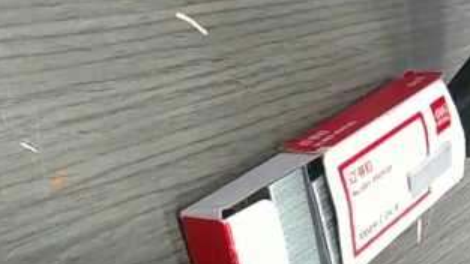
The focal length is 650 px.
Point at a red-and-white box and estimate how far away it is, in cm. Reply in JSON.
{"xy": [286, 233], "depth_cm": 15.3}
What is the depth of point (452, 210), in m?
0.25
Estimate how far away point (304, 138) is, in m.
0.17
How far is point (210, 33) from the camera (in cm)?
14.9
